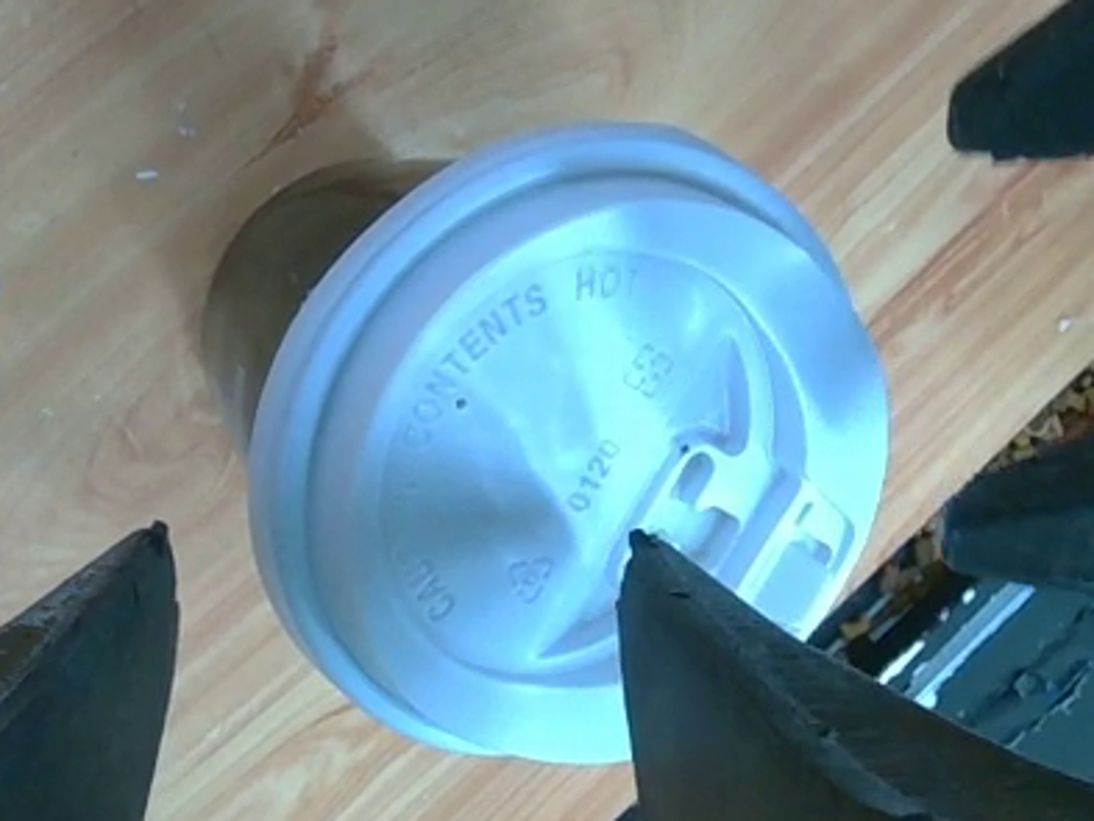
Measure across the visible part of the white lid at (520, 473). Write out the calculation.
True span ≈ 8.3 cm
Edges: (291, 633), (828, 259)
Span in pixels = √((828 − 291)² + (633 − 259)²) = 654 px
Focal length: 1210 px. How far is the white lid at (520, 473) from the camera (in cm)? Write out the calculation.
Depth = focal length × true span ÷ span in pixels = 1210 × 8.3 ÷ 654 = 15.4 cm
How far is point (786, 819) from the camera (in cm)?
8.5
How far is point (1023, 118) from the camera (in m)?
0.16
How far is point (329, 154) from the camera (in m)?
0.24
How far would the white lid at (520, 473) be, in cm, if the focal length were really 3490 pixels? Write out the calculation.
Depth = focal length × true span ÷ span in pixels = 3490 × 8.3 ÷ 654 = 44.3 cm
